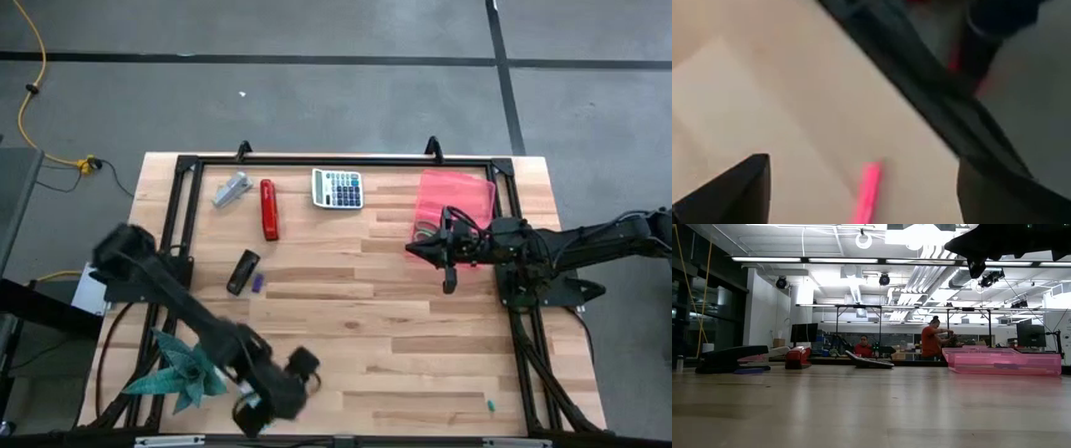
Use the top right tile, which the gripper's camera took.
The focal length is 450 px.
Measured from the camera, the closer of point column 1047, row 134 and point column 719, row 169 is point column 719, row 169.
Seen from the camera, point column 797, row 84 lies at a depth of 228 millimetres.
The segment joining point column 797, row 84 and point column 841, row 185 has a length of 56 millimetres.
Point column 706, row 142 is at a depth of 216 millimetres.
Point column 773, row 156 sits 220 millimetres from the camera.
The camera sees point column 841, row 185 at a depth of 223 millimetres.
